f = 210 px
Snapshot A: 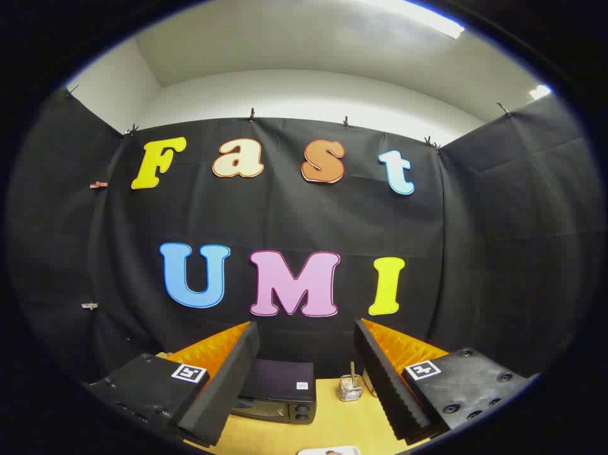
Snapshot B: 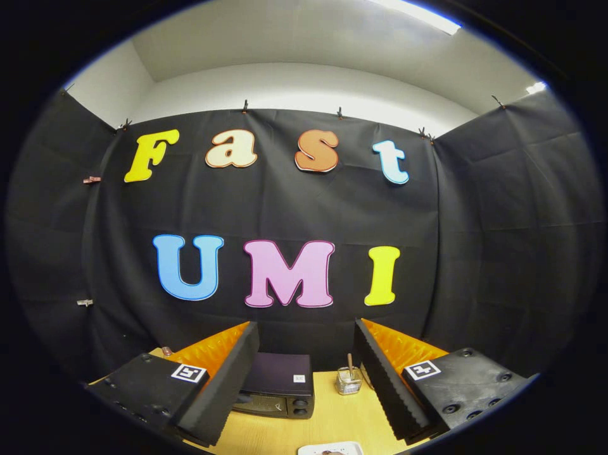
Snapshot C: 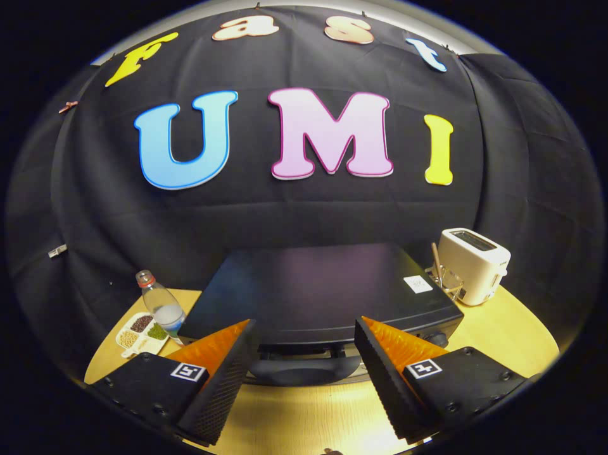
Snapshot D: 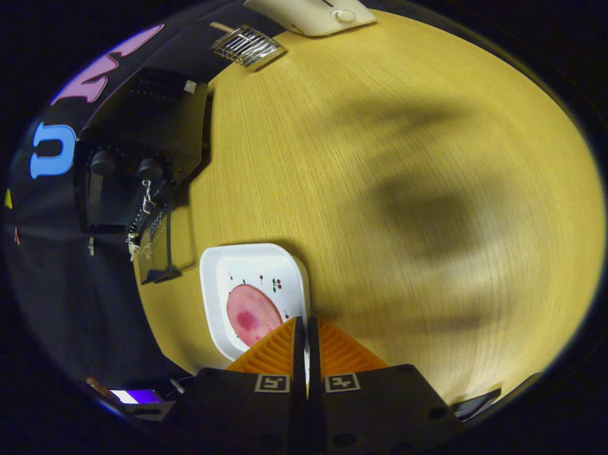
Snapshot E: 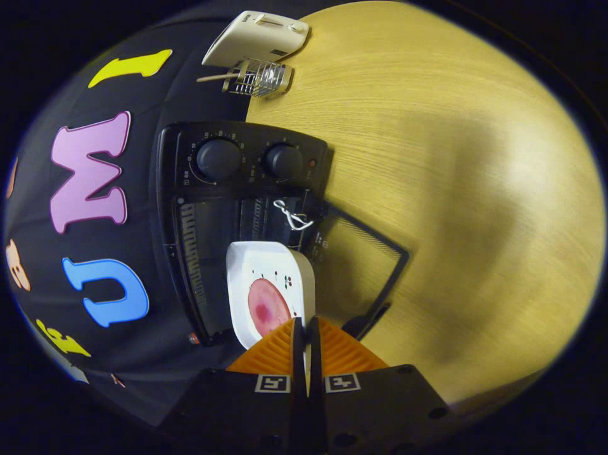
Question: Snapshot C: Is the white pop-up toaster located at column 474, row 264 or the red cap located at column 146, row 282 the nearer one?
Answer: the red cap

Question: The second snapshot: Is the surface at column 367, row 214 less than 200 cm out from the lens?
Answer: yep

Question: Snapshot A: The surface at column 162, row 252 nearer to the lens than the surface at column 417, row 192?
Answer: yep

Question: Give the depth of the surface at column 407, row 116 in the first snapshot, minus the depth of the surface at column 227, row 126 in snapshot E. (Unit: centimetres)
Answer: 111.0 cm

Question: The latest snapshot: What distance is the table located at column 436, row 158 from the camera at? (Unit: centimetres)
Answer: 15.7 cm

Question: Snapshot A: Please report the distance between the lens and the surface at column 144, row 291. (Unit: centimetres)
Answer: 69.4 cm

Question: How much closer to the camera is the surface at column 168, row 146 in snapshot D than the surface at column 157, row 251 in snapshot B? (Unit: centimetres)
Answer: 53.9 cm

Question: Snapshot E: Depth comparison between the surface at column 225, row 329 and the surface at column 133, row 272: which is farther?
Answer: the surface at column 133, row 272

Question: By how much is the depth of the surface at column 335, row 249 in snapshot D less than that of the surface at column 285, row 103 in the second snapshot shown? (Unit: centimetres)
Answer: 87.1 cm

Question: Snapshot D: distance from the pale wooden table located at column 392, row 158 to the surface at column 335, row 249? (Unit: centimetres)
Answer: 9.1 cm

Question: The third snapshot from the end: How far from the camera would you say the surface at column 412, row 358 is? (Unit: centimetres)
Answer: 7.2 cm

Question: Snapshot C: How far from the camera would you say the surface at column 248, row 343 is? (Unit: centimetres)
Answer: 11.3 cm

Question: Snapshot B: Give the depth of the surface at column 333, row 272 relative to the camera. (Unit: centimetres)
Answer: 82.0 cm

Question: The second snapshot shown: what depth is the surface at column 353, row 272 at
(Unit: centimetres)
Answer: 83.3 cm

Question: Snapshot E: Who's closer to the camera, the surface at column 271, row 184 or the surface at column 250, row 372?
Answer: the surface at column 250, row 372

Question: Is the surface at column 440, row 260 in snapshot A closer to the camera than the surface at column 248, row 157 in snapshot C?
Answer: nope

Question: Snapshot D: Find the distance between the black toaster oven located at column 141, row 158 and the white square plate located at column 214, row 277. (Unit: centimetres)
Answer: 19.3 cm

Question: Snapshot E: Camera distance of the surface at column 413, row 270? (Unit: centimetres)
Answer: 19.7 cm

